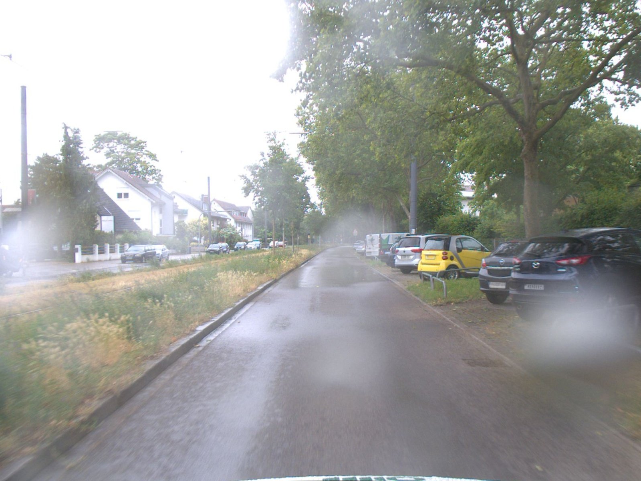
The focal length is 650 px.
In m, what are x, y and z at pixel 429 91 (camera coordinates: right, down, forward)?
(3.76, -4.91, 22.21)

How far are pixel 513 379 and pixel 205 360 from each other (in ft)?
12.3

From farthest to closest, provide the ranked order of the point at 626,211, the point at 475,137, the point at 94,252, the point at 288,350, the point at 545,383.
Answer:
the point at 94,252
the point at 475,137
the point at 626,211
the point at 288,350
the point at 545,383

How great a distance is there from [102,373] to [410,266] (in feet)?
72.0

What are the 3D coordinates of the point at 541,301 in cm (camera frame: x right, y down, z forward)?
(360, 94, 1044)

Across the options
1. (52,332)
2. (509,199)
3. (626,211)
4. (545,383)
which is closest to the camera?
(545,383)

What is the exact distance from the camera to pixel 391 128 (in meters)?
21.9

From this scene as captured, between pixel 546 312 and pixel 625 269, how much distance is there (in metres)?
1.67

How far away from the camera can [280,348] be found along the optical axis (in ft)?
29.8

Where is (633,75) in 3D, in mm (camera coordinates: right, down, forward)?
(7270, -3635, 14763)

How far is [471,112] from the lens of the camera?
2512 centimetres

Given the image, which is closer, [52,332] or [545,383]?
[545,383]

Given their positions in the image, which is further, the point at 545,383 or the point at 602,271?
the point at 602,271

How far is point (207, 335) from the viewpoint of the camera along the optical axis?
396 inches

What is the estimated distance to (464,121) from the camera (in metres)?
21.9

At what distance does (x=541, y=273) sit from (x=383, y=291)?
853cm

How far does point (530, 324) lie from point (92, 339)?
705 cm

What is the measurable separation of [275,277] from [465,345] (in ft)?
48.3

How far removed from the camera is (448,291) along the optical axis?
15.2m

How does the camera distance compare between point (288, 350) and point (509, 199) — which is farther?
point (509, 199)

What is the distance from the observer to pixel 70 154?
53803mm

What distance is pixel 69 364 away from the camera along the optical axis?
247 inches

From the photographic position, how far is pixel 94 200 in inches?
2153
